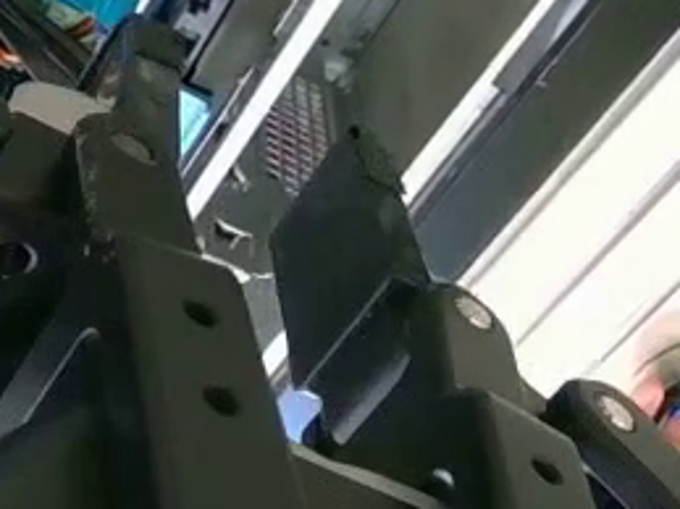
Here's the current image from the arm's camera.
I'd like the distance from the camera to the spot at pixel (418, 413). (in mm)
120 millimeters.

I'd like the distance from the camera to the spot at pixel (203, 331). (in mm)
91 millimeters.

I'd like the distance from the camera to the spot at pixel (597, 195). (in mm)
473 millimeters.

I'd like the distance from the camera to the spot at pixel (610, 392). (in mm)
133 millimeters.

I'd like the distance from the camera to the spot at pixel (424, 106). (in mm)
335 millimeters.

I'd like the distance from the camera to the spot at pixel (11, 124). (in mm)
115 millimeters.

